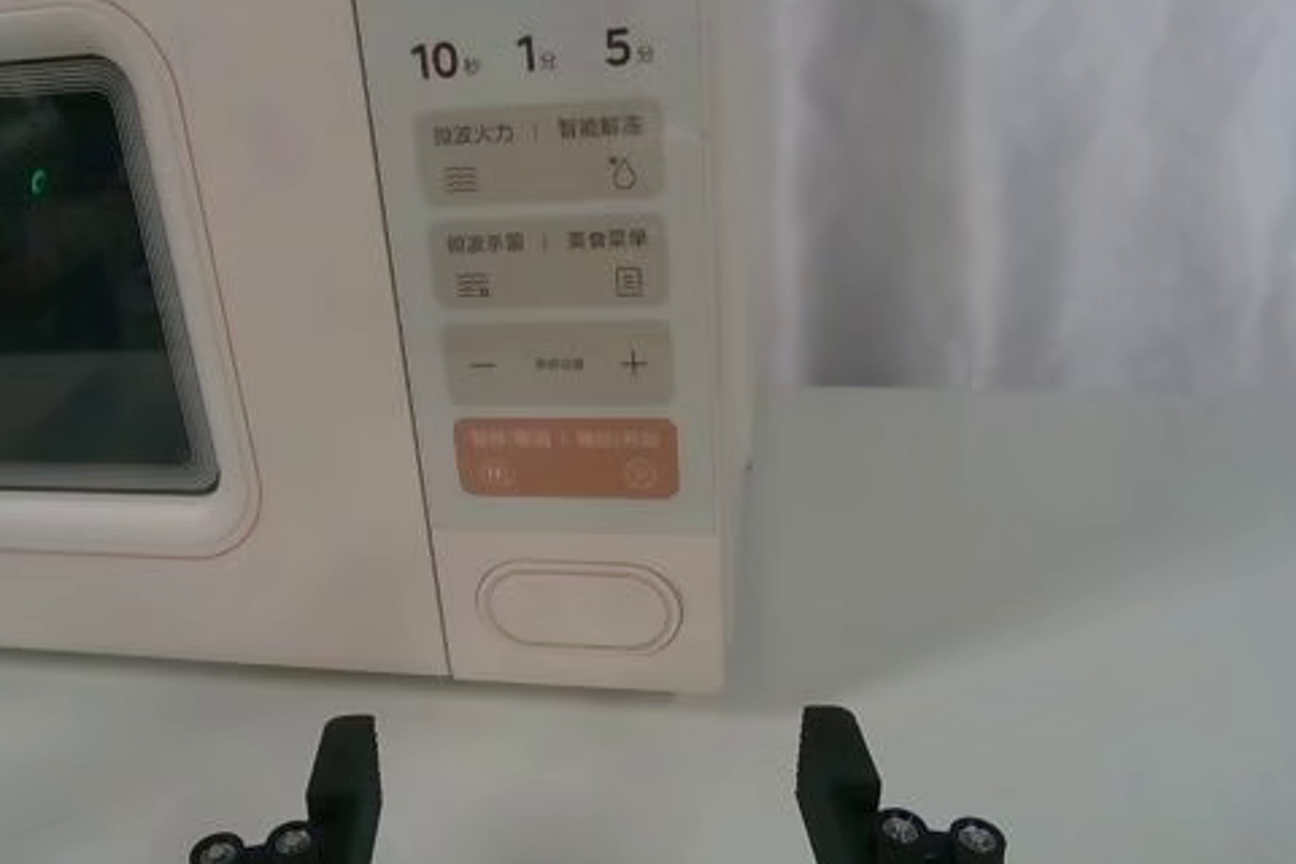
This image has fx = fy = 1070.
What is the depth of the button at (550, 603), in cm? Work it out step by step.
True span ≈ 5.7 cm
Edge pixels: (478, 599), (680, 611)
Span in the image = √((680 − 478)² + (611 − 599)²) = 202 px
Distance = focal length × true span / span in the image = 1070 × 5.7 / 202 = 30.2 cm
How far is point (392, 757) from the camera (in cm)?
30.7
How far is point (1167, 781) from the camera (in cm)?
27.5
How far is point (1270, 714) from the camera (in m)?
0.29
